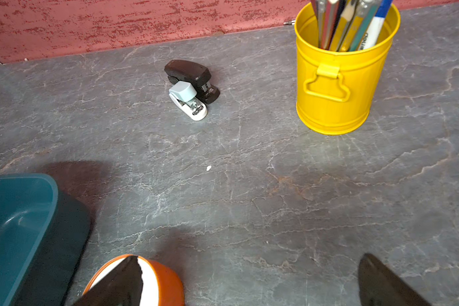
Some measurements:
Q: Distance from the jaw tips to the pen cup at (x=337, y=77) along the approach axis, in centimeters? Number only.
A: 14.4
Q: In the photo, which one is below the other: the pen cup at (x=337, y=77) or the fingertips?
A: the fingertips
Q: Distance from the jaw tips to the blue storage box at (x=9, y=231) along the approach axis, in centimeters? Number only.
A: 14.5
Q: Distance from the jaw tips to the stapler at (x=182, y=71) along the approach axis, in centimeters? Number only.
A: 28.3
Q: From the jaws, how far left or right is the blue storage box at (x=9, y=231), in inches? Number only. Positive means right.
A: -12.1
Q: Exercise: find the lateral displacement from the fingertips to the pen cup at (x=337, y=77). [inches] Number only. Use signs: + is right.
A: +3.2
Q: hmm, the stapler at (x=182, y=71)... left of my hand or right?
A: left
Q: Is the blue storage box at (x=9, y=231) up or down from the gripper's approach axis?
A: down
